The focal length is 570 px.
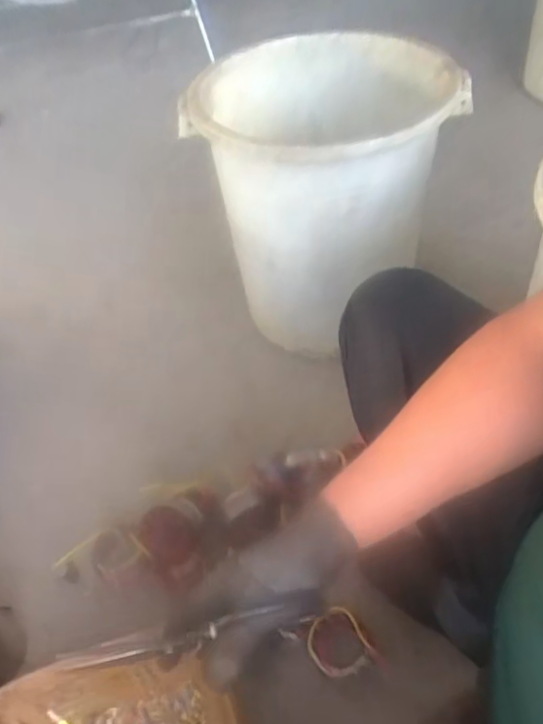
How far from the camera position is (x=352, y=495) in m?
0.46

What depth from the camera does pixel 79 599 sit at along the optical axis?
0.88 metres

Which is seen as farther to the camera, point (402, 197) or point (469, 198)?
point (469, 198)

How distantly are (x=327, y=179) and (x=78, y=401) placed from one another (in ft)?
2.01

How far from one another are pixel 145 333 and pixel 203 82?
458mm

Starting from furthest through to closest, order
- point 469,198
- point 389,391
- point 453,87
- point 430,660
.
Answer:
point 469,198, point 453,87, point 430,660, point 389,391

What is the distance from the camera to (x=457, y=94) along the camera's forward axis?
2.693ft

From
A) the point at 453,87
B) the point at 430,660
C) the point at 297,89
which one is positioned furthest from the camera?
the point at 297,89

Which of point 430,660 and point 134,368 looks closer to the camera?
point 430,660

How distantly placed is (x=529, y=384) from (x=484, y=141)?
1175mm

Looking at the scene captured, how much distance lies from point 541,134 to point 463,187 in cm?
30.9

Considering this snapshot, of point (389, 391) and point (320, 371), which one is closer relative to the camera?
point (389, 391)

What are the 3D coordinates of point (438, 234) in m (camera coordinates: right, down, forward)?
(0.397, -0.304, 1.367)

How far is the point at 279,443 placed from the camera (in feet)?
3.65

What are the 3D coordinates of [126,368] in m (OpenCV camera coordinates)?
(-0.278, 0.012, 1.099)

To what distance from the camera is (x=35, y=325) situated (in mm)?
1133

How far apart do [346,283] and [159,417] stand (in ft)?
1.45

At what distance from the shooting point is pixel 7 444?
112.0 cm

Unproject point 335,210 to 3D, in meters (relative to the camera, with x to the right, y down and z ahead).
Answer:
(0.092, -0.220, 0.834)

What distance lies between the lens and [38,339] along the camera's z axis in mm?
1134

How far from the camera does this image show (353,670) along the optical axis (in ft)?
2.45

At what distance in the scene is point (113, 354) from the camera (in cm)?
109.5

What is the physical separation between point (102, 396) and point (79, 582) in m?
0.33
